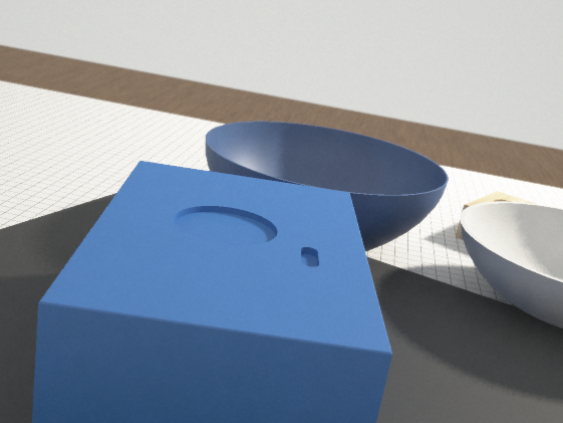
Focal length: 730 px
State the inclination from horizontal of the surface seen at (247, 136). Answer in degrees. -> 75°
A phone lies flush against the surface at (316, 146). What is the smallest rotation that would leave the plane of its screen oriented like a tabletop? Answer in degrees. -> 70°
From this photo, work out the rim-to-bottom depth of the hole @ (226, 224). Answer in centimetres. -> 0.3 cm
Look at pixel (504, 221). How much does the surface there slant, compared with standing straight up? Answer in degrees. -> 30°
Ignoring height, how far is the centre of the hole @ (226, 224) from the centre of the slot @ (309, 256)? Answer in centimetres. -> 4.4 cm
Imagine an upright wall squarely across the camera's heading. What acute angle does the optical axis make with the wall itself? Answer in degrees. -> 71°
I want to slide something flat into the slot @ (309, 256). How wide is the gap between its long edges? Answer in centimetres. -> 0.7 cm
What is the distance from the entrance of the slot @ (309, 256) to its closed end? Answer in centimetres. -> 0.3 cm
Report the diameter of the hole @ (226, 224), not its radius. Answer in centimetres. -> 4.7 cm
